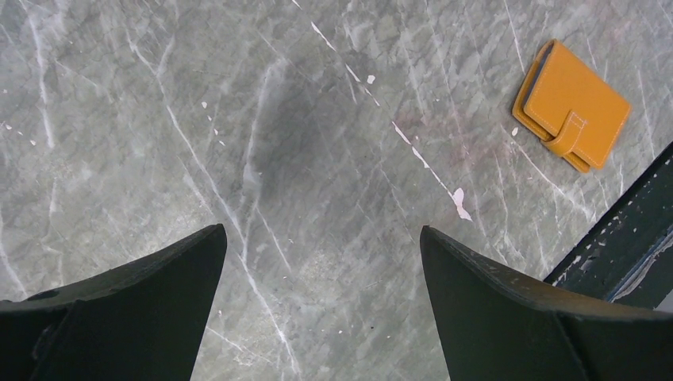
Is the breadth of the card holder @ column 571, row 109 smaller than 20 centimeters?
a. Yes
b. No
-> a
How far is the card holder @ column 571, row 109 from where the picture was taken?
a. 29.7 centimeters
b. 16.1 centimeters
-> a
